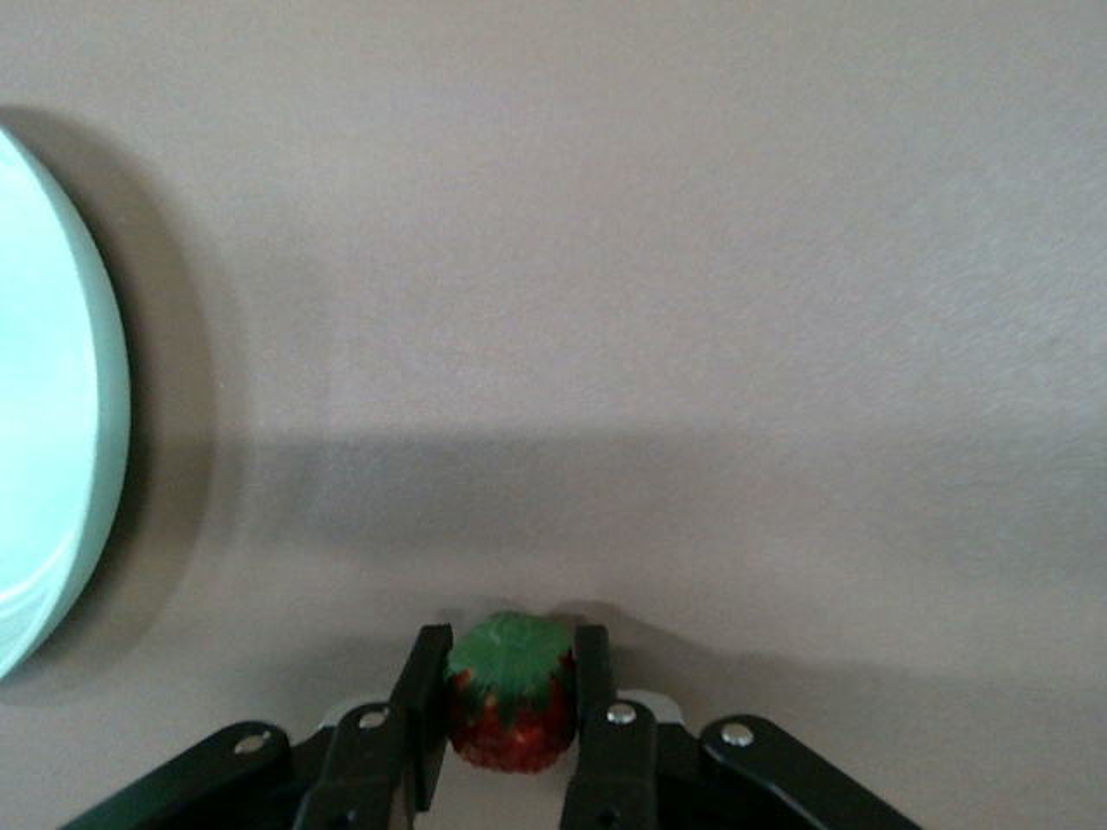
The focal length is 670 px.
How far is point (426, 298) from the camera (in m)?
0.176
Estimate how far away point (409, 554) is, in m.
0.180
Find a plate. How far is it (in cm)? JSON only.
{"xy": [63, 350], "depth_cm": 19.4}
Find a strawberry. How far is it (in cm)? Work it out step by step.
Position in the image: (509, 670)
Opposite edges: (511, 612), (511, 770)
Apparent span = 770 − 612 = 158 px
Real span ≈ 3.3 cm
Distance from the camera = focal length × real span / apparent span = 670 × 3.3 / 158 = 14.0 cm
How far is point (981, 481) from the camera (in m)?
0.141
